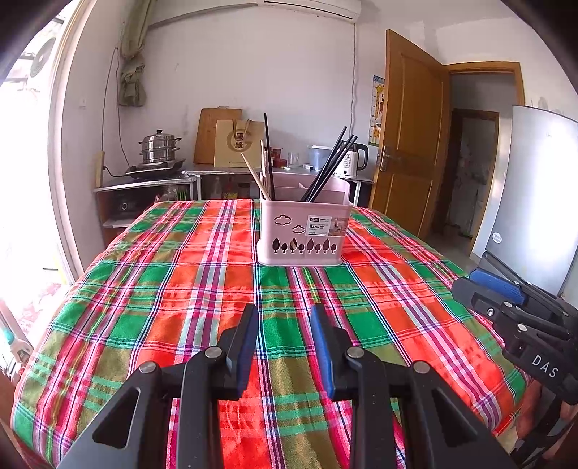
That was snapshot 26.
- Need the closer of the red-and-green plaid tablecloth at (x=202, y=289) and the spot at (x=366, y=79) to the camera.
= red-and-green plaid tablecloth at (x=202, y=289)
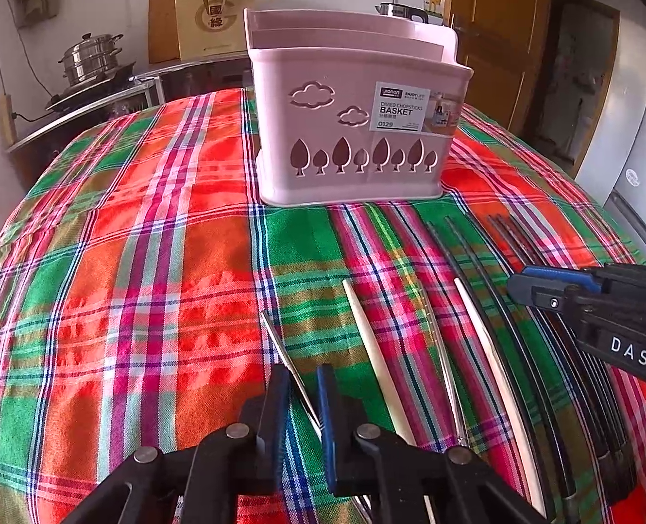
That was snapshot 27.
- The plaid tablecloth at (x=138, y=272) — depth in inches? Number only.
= 6.1
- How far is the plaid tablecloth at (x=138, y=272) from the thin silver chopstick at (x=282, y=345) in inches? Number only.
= 4.0
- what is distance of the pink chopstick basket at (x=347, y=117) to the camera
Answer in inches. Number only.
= 6.7
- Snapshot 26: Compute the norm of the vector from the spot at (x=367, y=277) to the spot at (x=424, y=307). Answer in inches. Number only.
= 4.4
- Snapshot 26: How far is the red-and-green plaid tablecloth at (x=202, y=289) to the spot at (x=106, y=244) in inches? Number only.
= 57.8
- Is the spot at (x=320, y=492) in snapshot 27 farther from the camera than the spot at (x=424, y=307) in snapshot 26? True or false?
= False.
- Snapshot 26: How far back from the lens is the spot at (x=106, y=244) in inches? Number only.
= 46.8
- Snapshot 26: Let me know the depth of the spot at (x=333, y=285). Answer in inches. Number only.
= 13.0
